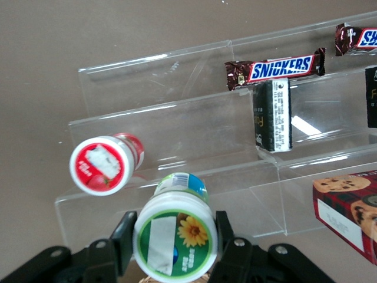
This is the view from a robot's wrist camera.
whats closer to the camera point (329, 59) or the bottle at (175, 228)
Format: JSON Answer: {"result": "bottle at (175, 228)"}
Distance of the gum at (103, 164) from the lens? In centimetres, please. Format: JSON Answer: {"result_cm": 20.5}
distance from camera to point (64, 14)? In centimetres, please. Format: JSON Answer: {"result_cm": 35.5}
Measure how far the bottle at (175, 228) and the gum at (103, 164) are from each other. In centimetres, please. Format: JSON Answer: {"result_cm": 10.2}
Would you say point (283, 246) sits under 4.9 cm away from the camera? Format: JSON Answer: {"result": false}
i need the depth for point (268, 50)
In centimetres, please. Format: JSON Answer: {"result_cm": 36.3}
